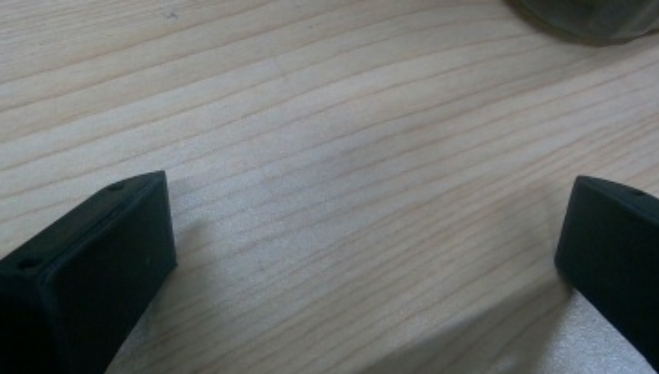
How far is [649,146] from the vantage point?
0.111m

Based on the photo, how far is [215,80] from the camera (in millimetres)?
119

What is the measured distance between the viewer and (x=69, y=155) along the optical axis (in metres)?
0.109

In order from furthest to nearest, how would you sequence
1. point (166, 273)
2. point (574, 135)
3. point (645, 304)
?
point (574, 135)
point (166, 273)
point (645, 304)

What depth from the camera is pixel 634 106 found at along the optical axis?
116 mm

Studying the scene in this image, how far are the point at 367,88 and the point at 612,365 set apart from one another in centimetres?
9.2

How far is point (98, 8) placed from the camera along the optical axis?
130 millimetres

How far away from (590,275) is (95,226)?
92mm

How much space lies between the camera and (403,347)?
9.1cm

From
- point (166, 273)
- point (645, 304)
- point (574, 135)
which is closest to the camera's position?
point (645, 304)

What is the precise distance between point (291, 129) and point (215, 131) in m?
0.022

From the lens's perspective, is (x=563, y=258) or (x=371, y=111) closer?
(x=563, y=258)

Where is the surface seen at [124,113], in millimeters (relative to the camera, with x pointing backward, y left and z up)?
(-114, 60, 22)

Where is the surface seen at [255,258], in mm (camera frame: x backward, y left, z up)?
(-98, 18, -18)

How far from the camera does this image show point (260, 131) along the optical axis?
0.112 m

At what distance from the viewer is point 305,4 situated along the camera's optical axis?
13.1cm

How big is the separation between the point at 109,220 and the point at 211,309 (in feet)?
0.120

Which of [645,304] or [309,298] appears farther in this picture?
[309,298]

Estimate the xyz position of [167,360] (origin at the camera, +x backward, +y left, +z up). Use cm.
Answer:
(-8.9, 3.6, -3.9)

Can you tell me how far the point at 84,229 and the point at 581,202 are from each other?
0.300 ft

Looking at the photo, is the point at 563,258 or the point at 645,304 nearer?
the point at 645,304

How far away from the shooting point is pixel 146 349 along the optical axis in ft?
0.296

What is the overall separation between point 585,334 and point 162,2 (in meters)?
0.156
